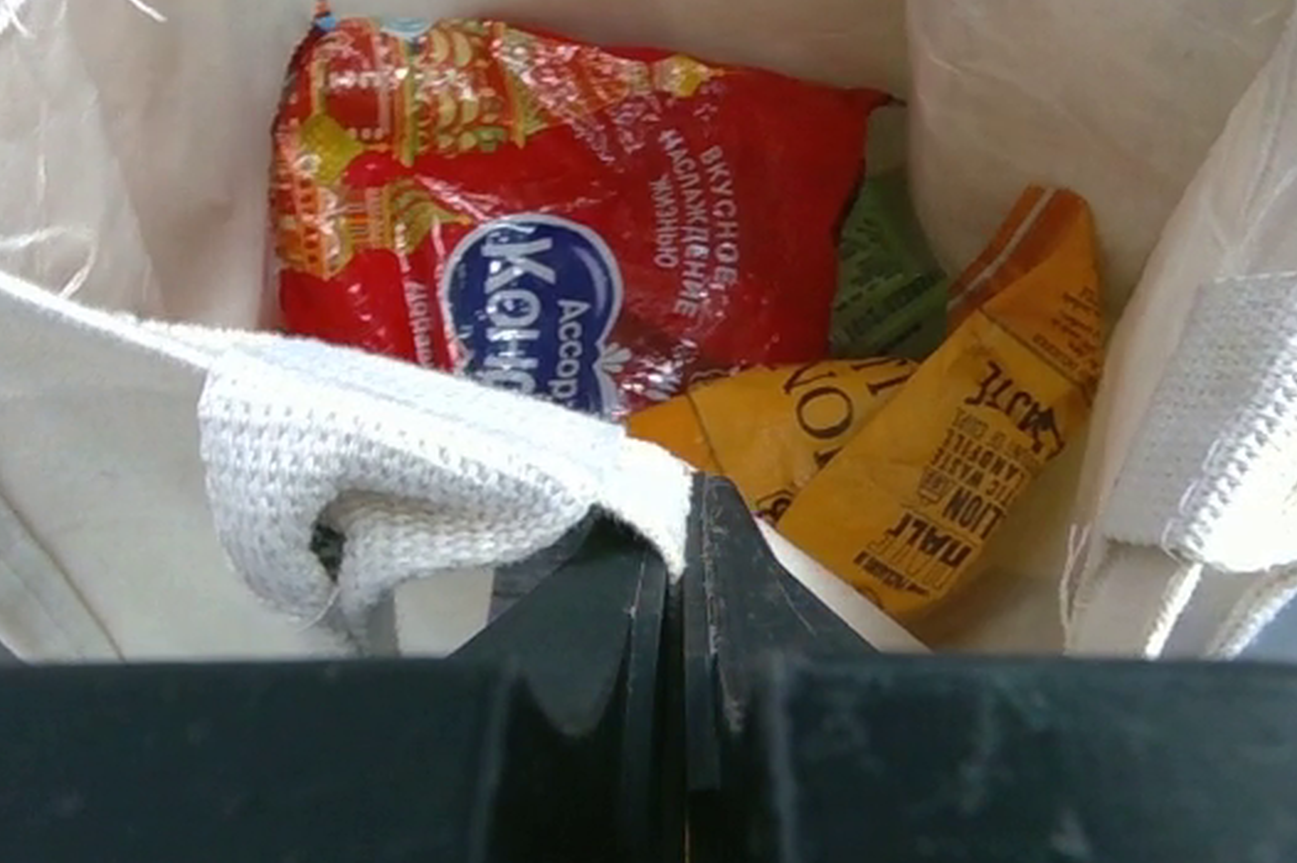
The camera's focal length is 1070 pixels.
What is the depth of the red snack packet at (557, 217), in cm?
34.8
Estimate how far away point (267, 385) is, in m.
0.104
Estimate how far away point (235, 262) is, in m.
0.346
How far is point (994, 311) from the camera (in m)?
0.315
